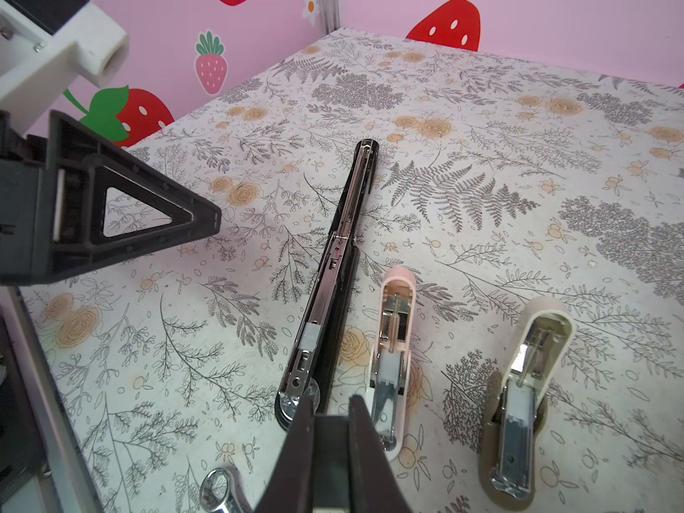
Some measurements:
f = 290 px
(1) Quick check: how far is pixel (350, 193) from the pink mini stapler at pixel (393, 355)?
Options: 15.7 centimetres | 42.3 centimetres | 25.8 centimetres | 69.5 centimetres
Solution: 15.7 centimetres
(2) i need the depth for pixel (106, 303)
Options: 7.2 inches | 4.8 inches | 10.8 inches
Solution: 10.8 inches
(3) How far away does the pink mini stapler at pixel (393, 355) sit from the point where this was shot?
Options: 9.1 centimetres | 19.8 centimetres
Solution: 19.8 centimetres
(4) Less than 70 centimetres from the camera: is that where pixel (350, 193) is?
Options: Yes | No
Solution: Yes
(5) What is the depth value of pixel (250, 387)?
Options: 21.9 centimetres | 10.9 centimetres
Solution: 21.9 centimetres
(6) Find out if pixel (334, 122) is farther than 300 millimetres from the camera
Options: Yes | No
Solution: Yes
